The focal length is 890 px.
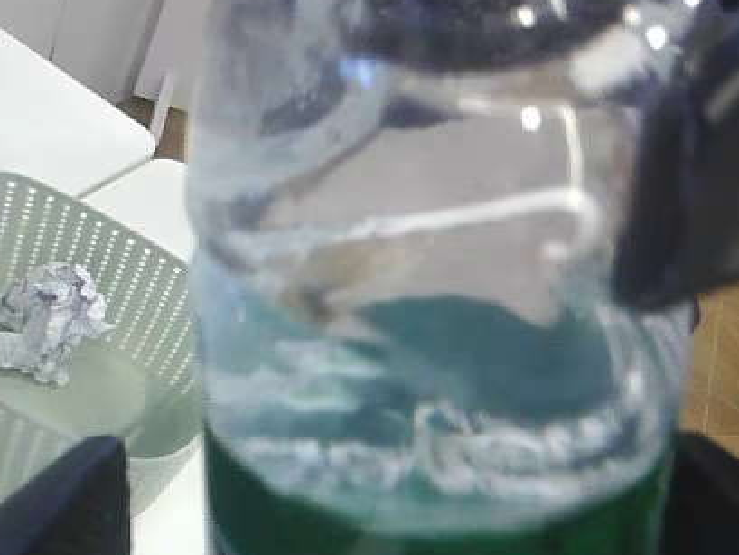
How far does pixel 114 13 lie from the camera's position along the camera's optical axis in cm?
169.7

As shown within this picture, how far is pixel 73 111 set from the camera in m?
0.781

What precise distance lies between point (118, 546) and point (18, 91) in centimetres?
73.3

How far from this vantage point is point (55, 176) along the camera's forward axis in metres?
0.712

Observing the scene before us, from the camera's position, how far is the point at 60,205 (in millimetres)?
566

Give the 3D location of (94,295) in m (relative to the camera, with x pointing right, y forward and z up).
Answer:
(-0.168, 0.547, -0.011)

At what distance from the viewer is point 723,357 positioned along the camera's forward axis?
300.7 centimetres

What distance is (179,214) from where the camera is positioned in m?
0.744

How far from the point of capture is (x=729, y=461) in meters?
0.106

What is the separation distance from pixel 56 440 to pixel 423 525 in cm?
39.2

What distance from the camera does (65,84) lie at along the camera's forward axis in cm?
80.7

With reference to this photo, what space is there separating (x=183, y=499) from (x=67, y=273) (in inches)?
6.14

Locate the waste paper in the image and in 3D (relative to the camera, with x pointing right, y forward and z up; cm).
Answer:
(46, 320), at (-19.3, 53.6, -2.6)

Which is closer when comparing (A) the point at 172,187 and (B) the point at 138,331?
(B) the point at 138,331

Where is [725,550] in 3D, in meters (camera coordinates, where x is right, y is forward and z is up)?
(0.039, 0.098, -0.030)

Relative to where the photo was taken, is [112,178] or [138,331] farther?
[112,178]

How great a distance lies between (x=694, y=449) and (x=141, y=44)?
1.944 meters

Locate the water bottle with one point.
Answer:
(432,311)
